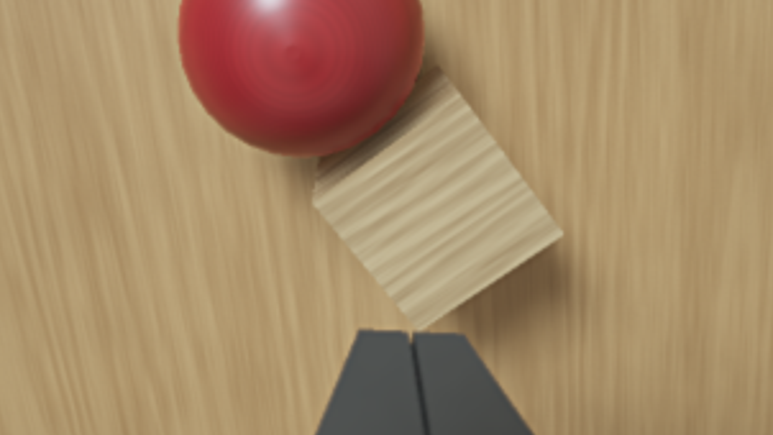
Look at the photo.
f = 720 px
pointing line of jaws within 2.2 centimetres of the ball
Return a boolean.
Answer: false
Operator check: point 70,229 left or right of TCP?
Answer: left
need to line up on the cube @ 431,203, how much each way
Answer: right by 0.8 centimetres, up by 0.6 centimetres
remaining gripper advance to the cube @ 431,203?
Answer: 4.5 centimetres
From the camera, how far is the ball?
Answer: 11.5 centimetres
